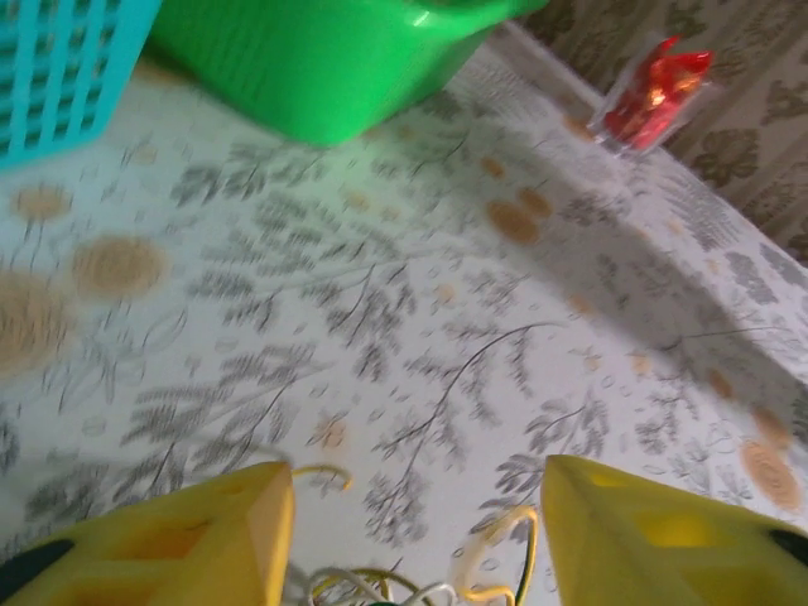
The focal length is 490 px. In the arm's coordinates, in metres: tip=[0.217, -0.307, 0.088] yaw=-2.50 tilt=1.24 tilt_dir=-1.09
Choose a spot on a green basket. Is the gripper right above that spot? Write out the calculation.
Green basket: at (318, 70)
Going straight down, the gripper lands at: (311, 579)
Offset right in the picture ≈ -0.038 m
Offset up in the picture ≈ 0.186 m
Picture right, in the arm's axes = (cos(yaw), sin(yaw)) = (cos(-2.50), sin(-2.50)) = (-0.801, -0.598)
Picture up, in the arm's axes = (-sin(yaw), cos(yaw)) = (0.598, -0.801)
Move = offset right × picture right + offset up × picture up = -0.038 × (-0.801, -0.598) + 0.186 × (0.598, -0.801) = (0.142, -0.126) m
New position = tip + move = (0.217, -0.307) + (0.142, -0.126) = (0.359, -0.433) m
Length of the move = √(0.142² + (-0.126)²) = 0.190 m
Lined up (within 0.02 m)? 0.190 ≥ 0.02, so no
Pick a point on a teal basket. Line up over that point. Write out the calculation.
Teal basket: at (68, 51)
Going straight down, the gripper lands at: (311, 579)
Offset right in the picture ≈ -0.110 m
Offset up in the picture ≈ 0.121 m
Picture right, in the arm's axes = (cos(yaw), sin(yaw)) = (cos(-2.50), sin(-2.50)) = (-0.801, -0.598)
Picture up, in the arm's axes = (-sin(yaw), cos(yaw)) = (0.598, -0.801)
Move = offset right × picture right + offset up × picture up = -0.110 × (-0.801, -0.598) + 0.121 × (0.598, -0.801) = (0.160, -0.031) m
New position = tip + move = (0.217, -0.307) + (0.160, -0.031) = (0.377, -0.338) m
Length of the move = √(0.160² + (-0.031)²) = 0.163 m
Lined up to begin with (within 0.02 m)? 0.163 ≥ 0.02, so no
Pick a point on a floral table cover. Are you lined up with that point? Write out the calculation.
Floral table cover: at (452, 297)
Going straight down, the gripper lands at: (311, 579)
Offset right in the picture ≈ 0.054 m
Offset up in the picture ≈ 0.131 m
Picture right, in the arm's axes = (cos(yaw), sin(yaw)) = (cos(-2.50), sin(-2.50)) = (-0.801, -0.598)
Picture up, in the arm's axes = (-sin(yaw), cos(yaw)) = (0.598, -0.801)
Move = offset right × picture right + offset up × picture up = 0.054 × (-0.801, -0.598) + 0.131 × (0.598, -0.801) = (0.035, -0.137) m
New position = tip + move = (0.217, -0.307) + (0.035, -0.137) = (0.252, -0.444) m
Length of the move = √(0.035² + (-0.137)²) = 0.141 m
Lined up (within 0.02 m)? 0.141 ≥ 0.02, so no
